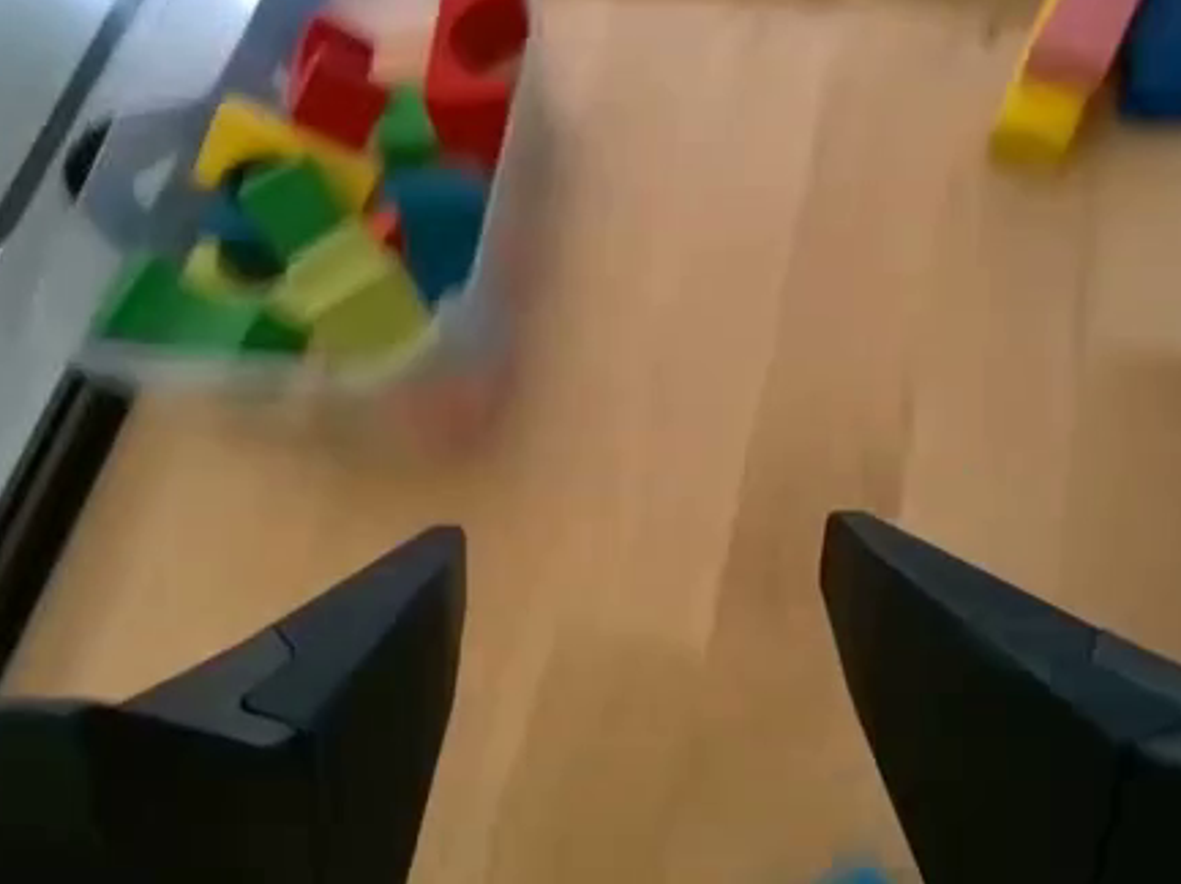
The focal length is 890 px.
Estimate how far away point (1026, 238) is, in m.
0.30
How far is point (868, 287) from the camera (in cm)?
30.5
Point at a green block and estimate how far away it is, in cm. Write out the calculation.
Pixel: (293, 208)
Endpoints: (257, 228), (324, 177)
Size in the image = √((324 - 257)² + (228 - 177)²) = 84 px
True size ≈ 3.0 cm
Distance from the camera = focal length × true size / size in the image = 890 × 3.0 / 84 = 31.8 cm
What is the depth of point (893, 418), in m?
0.28
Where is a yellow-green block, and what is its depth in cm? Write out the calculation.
Pixel: (347, 293)
Endpoints: (311, 340), (397, 260)
Size in the image = √((397 - 311)² + (340 - 260)²) = 117 px
True size ≈ 3.4 cm
Distance from the camera = focal length × true size / size in the image = 890 × 3.4 / 117 = 25.9 cm
